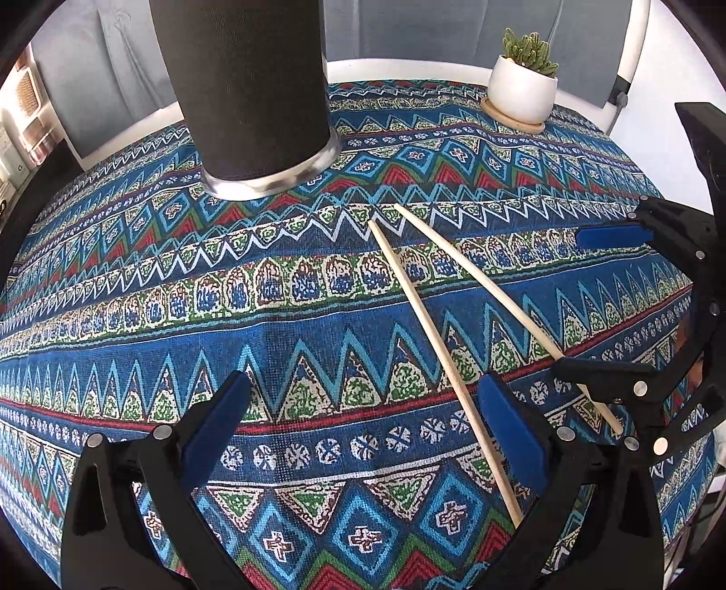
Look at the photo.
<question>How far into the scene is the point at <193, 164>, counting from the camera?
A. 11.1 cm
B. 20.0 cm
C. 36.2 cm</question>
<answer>B</answer>
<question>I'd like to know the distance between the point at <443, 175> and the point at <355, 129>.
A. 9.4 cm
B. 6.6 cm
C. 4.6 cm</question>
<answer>A</answer>
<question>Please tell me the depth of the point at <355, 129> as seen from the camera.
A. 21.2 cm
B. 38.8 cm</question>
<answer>A</answer>
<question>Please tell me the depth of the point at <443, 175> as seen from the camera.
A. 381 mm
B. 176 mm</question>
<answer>B</answer>
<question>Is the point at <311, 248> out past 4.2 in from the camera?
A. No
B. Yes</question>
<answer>B</answer>
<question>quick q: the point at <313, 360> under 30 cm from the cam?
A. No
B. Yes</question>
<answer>B</answer>
